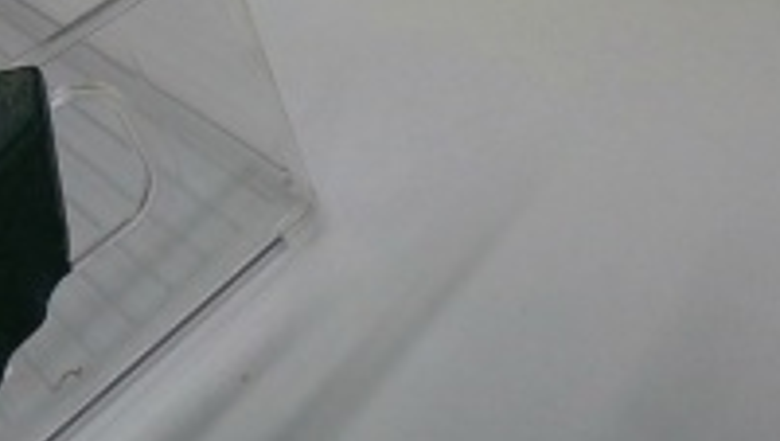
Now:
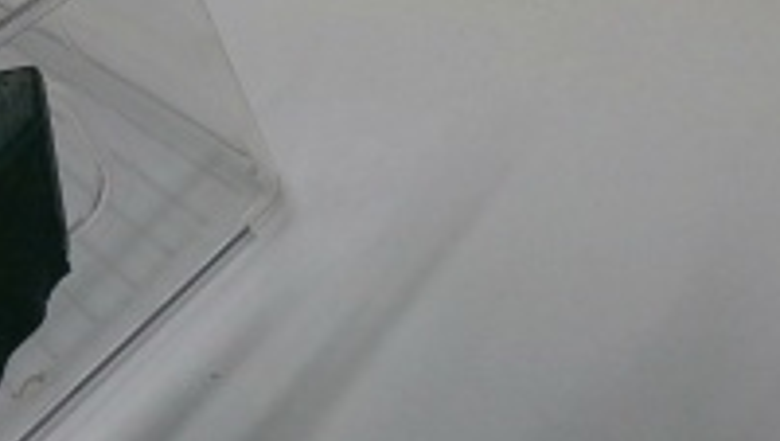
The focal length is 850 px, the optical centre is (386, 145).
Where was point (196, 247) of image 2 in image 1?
[230, 254]
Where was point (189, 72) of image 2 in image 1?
[233, 83]
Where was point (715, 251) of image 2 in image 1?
[736, 274]
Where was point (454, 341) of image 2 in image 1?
[478, 353]
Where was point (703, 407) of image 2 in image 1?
[722, 425]
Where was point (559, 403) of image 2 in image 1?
[580, 416]
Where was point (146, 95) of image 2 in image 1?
[192, 104]
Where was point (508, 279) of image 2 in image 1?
[533, 294]
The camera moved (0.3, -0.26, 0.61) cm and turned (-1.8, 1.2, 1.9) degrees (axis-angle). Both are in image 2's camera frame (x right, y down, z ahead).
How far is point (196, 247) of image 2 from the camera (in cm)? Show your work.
Same point in image 1: (230, 254)
Lens distortion: small
With the camera's turn undone = (230, 254) rotated by (1.8, -1.2, -1.9) degrees = (215, 233)
Parallax in x = 215 − 196 = 19 px
Pixels from centre = 215 − 386 = -171 px
Depth = (focal length × move right − pixels from centre × move ahead) ÷ parallax = (850 × 0.3 − (-171) × 0.61) ÷ 19 = (255 − (-104.31)) ÷ 19 = 359.31 ÷ 19 = 18.9 cm
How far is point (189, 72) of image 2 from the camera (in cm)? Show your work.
Same point in image 1: (233, 83)
Lens distortion: small
With the camera's turn undone = (233, 83) rotated by (1.8, -1.2, -1.9) degrees = (212, 61)
Parallax in x = 212 − 189 = 23 px
Pixels from centre = 212 − 386 = -174 px
Depth = (focal length × move right − pixels from centre × move ahead) ÷ parallax = (850 × 0.3 − (-174) × 0.61) ÷ 23 = (255 − (-106.14)) ÷ 23 = 361.14 ÷ 23 = 15.7 cm
